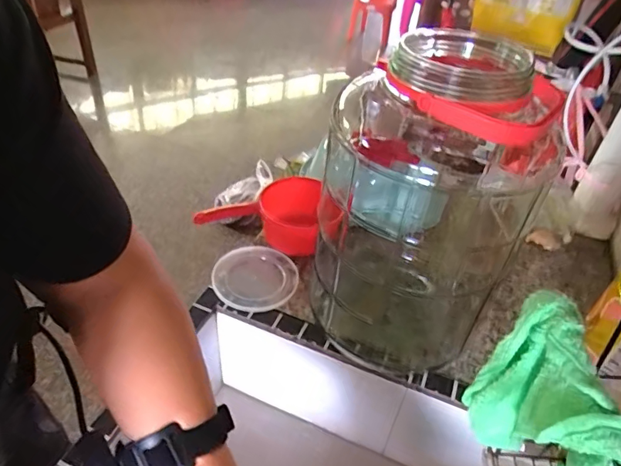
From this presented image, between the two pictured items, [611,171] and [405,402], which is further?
[611,171]

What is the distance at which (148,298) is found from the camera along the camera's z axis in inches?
13.41

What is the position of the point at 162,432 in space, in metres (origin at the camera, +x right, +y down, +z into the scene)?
(-0.107, 0.144, 0.332)

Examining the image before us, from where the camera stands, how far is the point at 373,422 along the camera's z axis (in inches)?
26.93

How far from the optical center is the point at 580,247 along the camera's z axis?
0.903 metres

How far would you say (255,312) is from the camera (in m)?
0.685

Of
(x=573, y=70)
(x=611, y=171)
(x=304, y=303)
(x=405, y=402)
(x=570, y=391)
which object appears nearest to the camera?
(x=570, y=391)

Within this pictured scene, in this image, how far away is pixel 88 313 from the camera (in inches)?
12.86

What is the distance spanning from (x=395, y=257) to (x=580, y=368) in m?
0.418

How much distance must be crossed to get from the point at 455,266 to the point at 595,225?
0.338 meters

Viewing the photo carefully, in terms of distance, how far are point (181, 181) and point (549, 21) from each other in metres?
1.790

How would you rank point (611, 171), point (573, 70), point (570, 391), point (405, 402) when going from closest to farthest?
point (570, 391)
point (405, 402)
point (611, 171)
point (573, 70)

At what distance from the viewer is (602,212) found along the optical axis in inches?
35.13

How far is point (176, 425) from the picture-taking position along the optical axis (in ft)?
1.101

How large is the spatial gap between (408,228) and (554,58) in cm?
62.4

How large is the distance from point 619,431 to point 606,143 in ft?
2.452

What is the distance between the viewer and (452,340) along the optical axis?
0.678 metres

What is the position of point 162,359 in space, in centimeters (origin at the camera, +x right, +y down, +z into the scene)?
(-11.0, 9.5, 34.5)

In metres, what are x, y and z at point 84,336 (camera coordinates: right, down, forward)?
(-0.165, 0.075, 0.338)

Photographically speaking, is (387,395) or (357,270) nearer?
(387,395)

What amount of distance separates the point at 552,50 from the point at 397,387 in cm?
84.8

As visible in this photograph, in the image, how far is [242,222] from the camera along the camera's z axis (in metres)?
1.984
